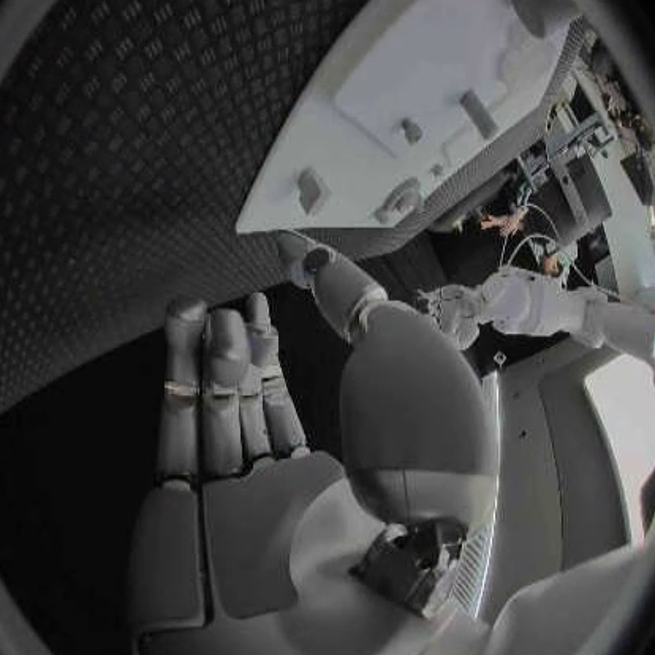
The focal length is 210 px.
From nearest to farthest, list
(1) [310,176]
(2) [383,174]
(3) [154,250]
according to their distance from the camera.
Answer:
(3) [154,250] → (1) [310,176] → (2) [383,174]

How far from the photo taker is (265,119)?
93mm

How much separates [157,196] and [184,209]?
2.2 centimetres

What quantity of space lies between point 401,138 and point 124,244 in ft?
0.723

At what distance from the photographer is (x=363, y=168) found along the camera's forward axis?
0.184 meters

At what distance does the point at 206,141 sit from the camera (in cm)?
8.1

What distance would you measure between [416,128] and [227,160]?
131 mm

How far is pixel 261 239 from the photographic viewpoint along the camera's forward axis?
0.672 ft

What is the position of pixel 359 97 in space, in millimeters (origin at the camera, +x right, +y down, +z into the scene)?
(20, -103, 93)

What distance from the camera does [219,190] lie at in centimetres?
11.5

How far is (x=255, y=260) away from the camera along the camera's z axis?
9.18 inches

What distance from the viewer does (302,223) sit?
0.727 ft

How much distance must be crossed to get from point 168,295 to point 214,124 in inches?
5.42

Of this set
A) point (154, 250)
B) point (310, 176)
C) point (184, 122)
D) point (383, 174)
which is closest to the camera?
point (184, 122)

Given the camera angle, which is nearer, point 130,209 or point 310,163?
point 130,209

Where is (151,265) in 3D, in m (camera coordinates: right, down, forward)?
(-0.125, -0.037, 0.117)

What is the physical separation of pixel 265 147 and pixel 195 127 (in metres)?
0.049

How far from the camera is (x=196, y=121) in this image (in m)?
0.069

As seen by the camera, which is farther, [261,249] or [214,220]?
[261,249]

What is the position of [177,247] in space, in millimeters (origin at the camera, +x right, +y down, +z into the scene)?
(-108, -48, 127)

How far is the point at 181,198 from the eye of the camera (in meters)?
0.097

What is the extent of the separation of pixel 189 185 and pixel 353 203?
19.5 cm

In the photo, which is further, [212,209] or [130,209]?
[212,209]
